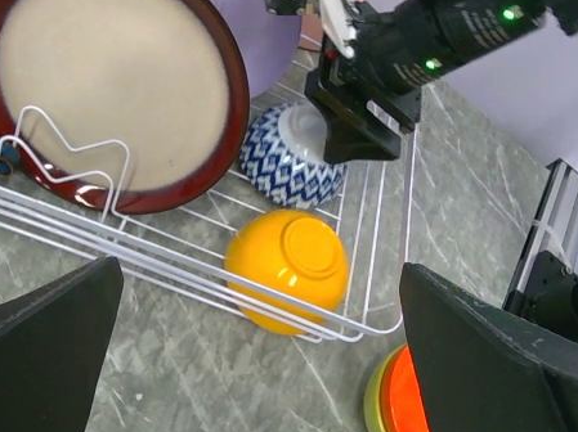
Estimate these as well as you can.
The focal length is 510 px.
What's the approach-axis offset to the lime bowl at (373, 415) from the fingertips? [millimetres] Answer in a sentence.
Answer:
The approach-axis offset between the TCP and the lime bowl at (373, 415) is 49 millimetres.
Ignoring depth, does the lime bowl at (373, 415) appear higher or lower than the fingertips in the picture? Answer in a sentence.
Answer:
The lime bowl at (373, 415) is lower in the picture.
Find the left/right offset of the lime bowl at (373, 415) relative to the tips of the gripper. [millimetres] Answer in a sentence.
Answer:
Relative to the jaws, the side-to-side position of the lime bowl at (373, 415) is 81 millimetres right.
